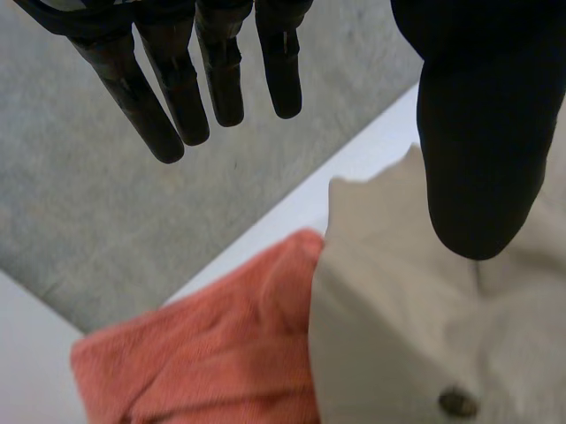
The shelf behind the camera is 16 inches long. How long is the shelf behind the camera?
The shelf behind the camera is 16 inches long.
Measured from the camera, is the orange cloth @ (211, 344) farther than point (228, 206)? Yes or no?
no
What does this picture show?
A black robotic hand is seen above a coral-coloured cloth and a beige piece of fabric lying on a white surface, with a grey floor beyond.
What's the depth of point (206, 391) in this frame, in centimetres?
23.0 cm
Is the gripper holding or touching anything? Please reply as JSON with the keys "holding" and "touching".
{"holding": null, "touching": null}
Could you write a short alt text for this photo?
Black robotic fingers hover above folded fabric on a white surface.
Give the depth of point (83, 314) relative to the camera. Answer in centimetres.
54.8 cm
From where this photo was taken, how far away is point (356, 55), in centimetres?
62.5 cm
